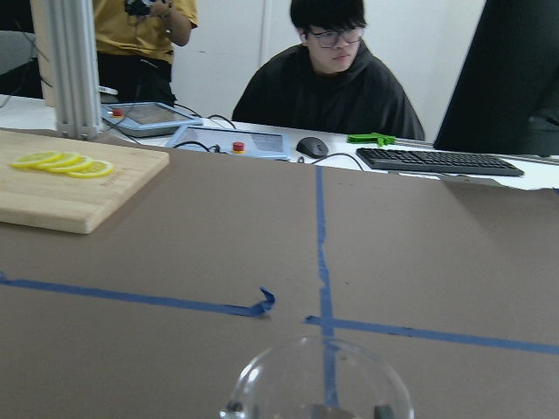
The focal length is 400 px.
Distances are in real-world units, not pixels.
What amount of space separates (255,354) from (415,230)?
29.0cm

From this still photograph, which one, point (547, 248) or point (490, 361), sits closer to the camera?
point (490, 361)

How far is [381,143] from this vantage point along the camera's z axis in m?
1.240

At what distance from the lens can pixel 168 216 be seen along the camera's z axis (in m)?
0.461

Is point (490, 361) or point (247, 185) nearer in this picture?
point (490, 361)

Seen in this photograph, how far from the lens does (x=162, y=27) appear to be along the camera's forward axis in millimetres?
1669

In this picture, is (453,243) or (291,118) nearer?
(453,243)

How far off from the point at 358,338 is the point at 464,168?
903 millimetres

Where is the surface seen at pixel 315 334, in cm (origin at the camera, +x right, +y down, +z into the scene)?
(2.7, 9.7, 30.9)

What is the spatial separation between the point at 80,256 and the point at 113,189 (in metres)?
0.118

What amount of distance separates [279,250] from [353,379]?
0.174m

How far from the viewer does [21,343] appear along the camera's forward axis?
27.1 centimetres

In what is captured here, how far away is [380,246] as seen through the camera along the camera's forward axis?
45.0 cm

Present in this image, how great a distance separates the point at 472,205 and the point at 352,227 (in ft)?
0.739

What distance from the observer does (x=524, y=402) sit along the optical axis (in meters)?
0.271

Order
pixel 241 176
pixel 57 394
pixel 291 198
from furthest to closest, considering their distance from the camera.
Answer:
pixel 241 176, pixel 291 198, pixel 57 394

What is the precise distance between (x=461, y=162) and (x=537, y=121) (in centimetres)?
36.9

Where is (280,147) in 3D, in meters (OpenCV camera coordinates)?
(0.001, -0.155, 1.022)

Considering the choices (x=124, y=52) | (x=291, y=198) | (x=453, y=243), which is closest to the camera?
(x=453, y=243)

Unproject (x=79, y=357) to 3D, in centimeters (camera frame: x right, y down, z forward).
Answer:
(-13.2, 9.9, 26.6)

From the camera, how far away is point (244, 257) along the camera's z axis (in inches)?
15.72

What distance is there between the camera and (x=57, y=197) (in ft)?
1.428

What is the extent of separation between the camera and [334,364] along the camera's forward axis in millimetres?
281
